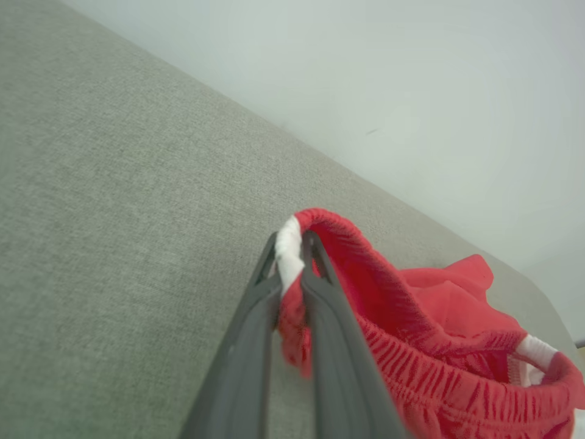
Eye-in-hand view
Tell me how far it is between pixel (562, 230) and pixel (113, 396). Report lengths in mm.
Approximately 810 mm.
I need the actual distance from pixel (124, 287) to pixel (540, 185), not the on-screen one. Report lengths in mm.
Approximately 671 mm.
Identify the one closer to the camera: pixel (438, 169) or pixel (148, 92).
Pixel (148, 92).
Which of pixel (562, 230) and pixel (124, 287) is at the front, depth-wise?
Pixel (124, 287).
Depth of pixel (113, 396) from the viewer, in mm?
Approximately 104 mm.
